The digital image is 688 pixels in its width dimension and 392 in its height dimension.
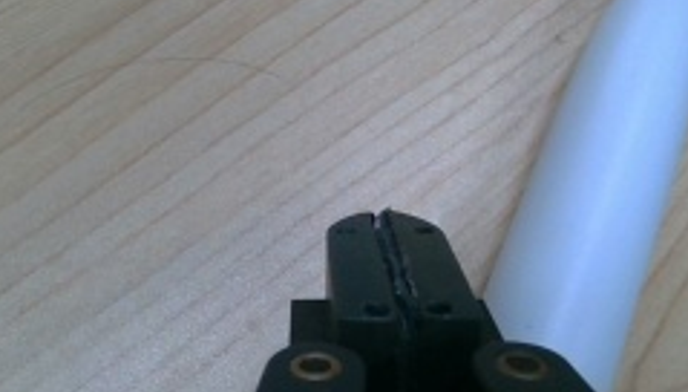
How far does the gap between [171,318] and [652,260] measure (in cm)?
9.8

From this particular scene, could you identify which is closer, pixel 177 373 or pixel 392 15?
pixel 177 373

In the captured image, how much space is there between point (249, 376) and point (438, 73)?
0.253 feet

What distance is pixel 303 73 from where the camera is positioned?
13.9 centimetres

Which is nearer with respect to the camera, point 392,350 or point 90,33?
point 392,350

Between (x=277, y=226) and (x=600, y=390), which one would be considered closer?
(x=600, y=390)

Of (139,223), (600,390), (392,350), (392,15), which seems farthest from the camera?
(392,15)

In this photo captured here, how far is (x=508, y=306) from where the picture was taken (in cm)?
9.7

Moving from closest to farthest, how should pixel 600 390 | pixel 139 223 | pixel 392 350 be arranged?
1. pixel 392 350
2. pixel 600 390
3. pixel 139 223

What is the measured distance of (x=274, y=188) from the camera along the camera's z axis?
0.423 feet

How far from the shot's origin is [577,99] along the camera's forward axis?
134 millimetres

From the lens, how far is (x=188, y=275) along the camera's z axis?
4.77 inches

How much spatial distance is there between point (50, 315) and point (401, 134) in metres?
0.080

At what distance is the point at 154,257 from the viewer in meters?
0.122

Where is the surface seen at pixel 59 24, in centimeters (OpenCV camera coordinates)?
(-6.4, -3.9, 13.9)

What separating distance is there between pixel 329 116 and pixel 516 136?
41 mm

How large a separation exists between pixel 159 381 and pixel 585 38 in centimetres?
12.0

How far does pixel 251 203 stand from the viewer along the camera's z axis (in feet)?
0.418

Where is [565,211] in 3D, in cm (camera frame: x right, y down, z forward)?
(4.1, 0.3, 11.9)

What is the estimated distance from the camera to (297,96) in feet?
0.449

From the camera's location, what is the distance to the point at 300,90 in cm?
13.7

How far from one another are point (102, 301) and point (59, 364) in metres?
0.014

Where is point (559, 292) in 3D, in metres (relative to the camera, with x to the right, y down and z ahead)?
(0.033, 0.015, 0.096)
